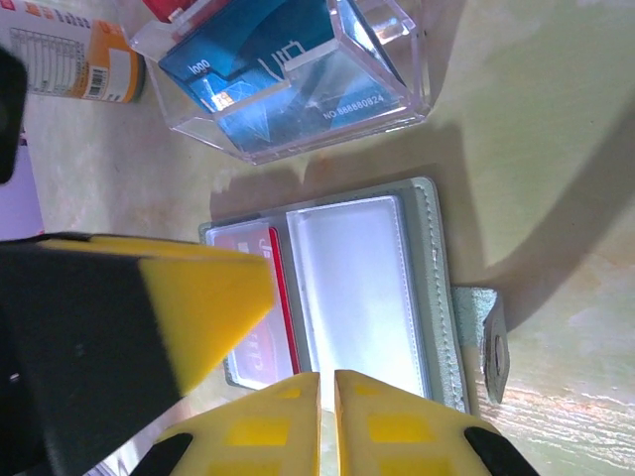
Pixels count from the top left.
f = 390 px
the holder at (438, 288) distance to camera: 5.6 in
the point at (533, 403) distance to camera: 5.0 in
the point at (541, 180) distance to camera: 4.6 in
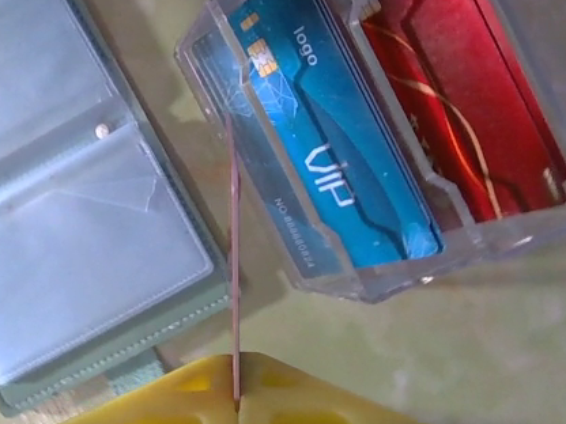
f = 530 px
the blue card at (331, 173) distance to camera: 6.6 in
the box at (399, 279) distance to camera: 6.6 in
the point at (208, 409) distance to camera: 2.8 in
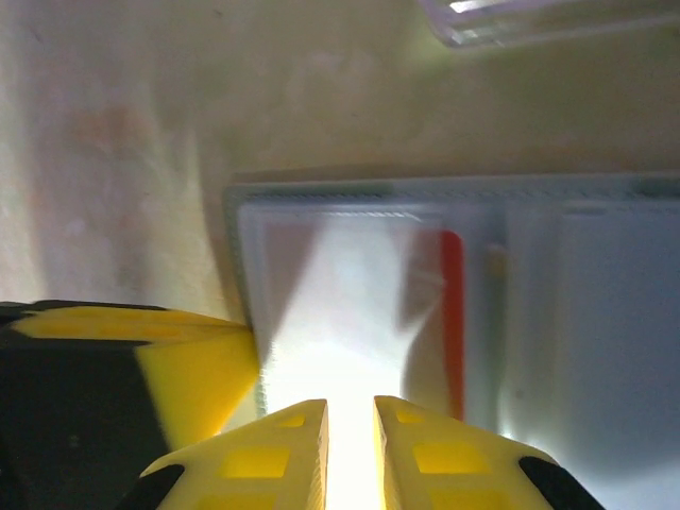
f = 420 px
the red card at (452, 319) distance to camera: 3.4 in
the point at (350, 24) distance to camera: 3.5 in
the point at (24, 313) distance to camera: 4.6 in
